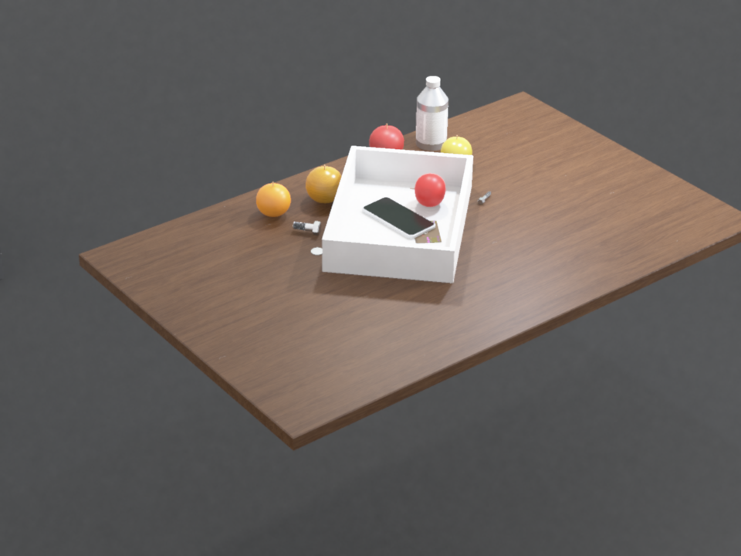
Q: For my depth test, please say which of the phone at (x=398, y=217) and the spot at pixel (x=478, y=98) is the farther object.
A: the spot at pixel (x=478, y=98)
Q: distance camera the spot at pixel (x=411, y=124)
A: about 5.76 m
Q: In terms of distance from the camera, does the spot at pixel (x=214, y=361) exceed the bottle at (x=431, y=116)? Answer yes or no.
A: no
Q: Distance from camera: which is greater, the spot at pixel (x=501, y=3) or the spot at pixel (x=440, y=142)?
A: the spot at pixel (x=501, y=3)
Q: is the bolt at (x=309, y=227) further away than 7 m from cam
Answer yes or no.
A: no
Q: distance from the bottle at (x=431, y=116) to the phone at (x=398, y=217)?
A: about 0.32 m
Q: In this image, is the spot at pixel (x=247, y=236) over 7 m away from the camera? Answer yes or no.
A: no
